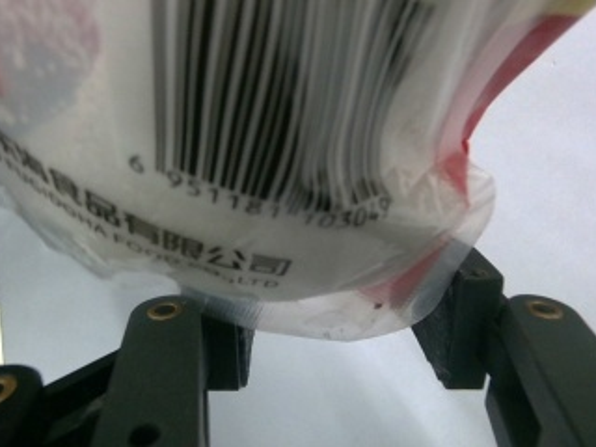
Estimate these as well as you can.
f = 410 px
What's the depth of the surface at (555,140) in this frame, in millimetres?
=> The camera is 201mm from the surface at (555,140).
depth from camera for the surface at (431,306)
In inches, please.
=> Looks like 3.2in.
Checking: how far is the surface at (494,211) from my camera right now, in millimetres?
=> The depth is 186mm.
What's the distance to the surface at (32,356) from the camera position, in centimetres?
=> I'd estimate 20.7cm.
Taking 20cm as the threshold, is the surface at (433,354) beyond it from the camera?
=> No.
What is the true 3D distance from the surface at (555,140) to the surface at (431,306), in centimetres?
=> Close to 16.7cm.
